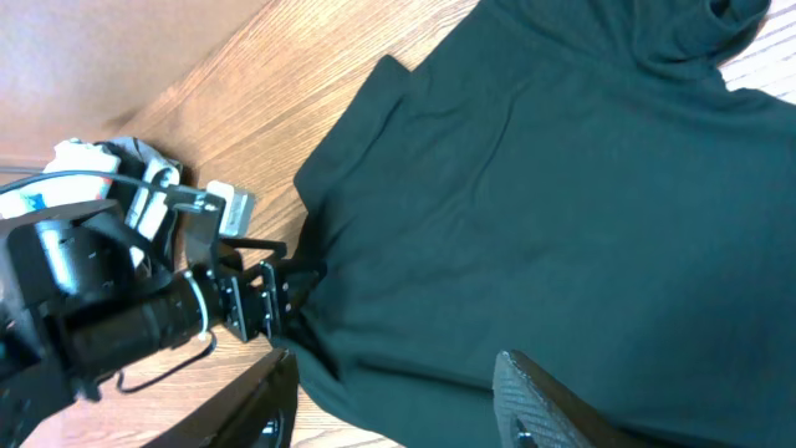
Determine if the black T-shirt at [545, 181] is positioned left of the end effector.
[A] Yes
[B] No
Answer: B
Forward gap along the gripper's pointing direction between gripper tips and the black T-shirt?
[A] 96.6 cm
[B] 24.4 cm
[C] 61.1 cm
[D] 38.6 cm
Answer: B
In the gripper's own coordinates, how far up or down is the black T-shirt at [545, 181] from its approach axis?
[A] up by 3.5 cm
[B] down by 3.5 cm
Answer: B
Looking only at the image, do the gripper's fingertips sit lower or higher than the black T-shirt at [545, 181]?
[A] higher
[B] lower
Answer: B
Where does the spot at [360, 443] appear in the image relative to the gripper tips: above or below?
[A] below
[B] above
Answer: A
